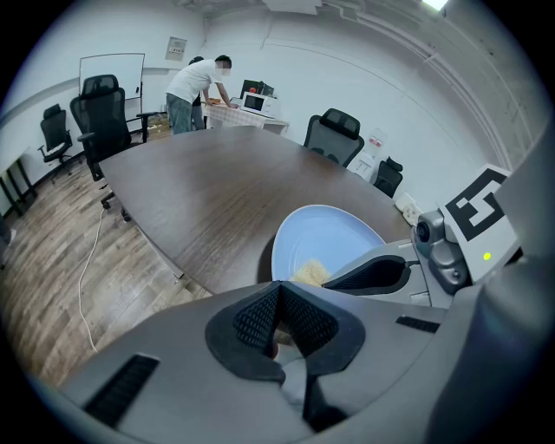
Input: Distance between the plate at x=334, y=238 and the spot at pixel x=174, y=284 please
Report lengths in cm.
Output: 104.3 cm
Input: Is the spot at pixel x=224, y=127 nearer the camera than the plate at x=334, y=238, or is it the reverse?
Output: the plate at x=334, y=238
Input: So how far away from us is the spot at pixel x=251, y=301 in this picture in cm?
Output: 6.9 cm
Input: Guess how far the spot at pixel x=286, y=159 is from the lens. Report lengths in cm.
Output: 43.4 cm
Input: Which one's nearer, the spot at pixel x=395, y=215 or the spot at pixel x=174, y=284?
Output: the spot at pixel x=395, y=215
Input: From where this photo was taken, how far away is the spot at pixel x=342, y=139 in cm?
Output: 100.9 cm
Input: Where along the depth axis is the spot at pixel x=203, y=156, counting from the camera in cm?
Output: 28.6 cm
